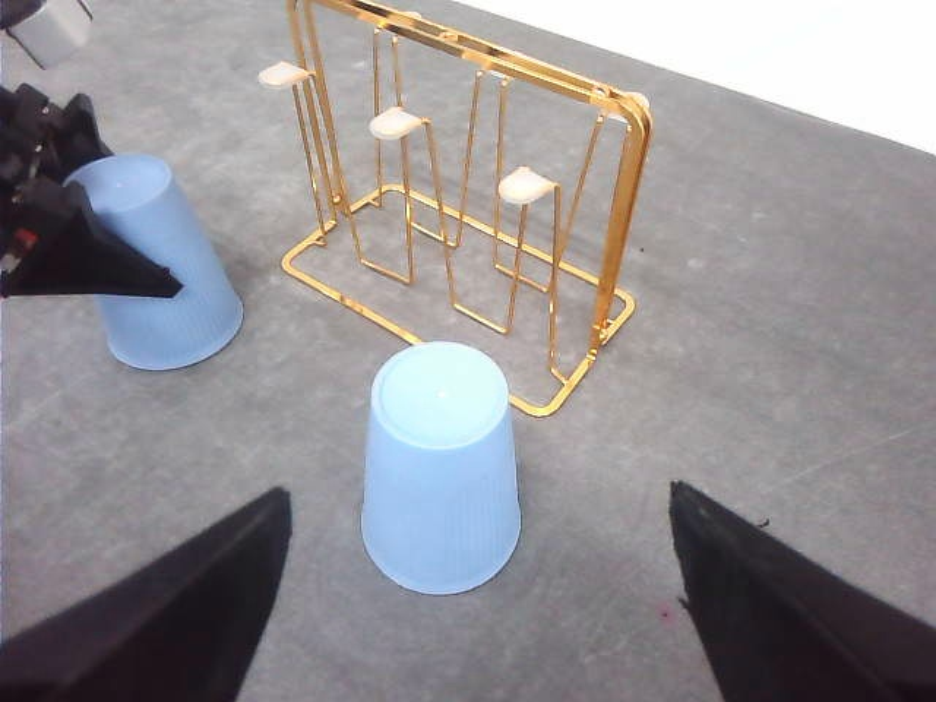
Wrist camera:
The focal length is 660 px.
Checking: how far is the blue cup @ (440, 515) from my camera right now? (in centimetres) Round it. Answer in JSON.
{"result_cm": 28}
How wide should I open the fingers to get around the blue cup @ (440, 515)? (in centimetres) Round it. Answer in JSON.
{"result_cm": 7}
